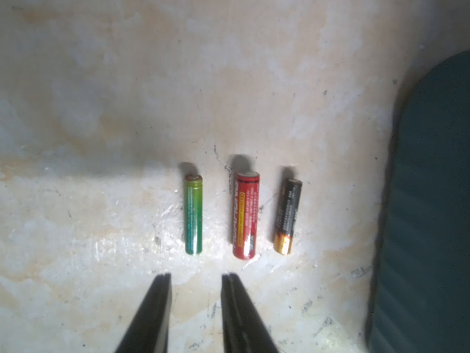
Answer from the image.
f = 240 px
sideways offset the red battery at pixel (246,196) vs gripper
(Unit: cm)
Answer: right by 2.4
sideways offset the green battery at pixel (193,180) vs gripper
(Unit: cm)
Answer: left by 0.5
the depth at the green battery at pixel (193,180), in cm? Digits only.
Answer: 13.2
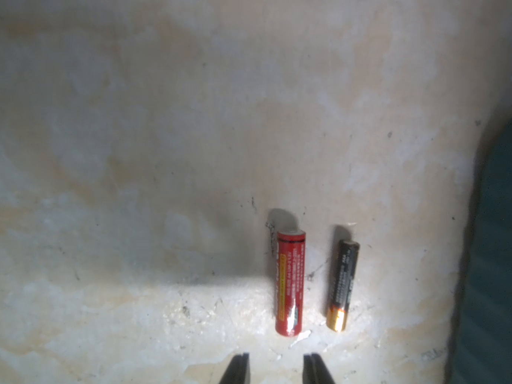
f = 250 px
sideways offset the black copper-ended battery at pixel (337,314) vs gripper
(Unit: cm)
Answer: right by 2.7
sideways offset the red battery at pixel (292,238) vs gripper
(Unit: cm)
Answer: right by 0.4
the depth at the black copper-ended battery at pixel (337,314), in cm? Digits only.
Answer: 12.4
